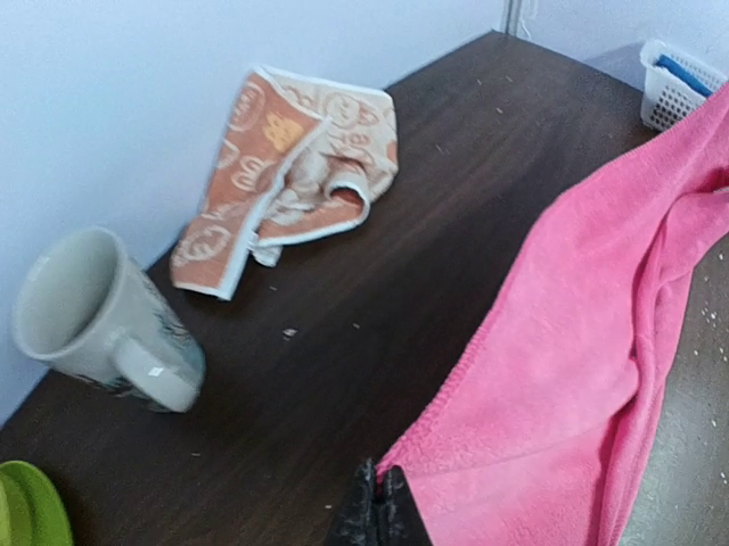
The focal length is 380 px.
3D dist the spot at pixel 277,27 to the spot at pixel 316,84: 9 cm
the spot at pixel 305,509 range from camera: 24 cm
the spot at pixel 367,397 depth estimate: 28 cm
the spot at pixel 376,164 depth: 38 cm
measured depth of the spot at pixel 327,213: 34 cm
the spot at pixel 277,27 depth: 32 cm
the spot at pixel 316,84 distance from lens: 41 cm
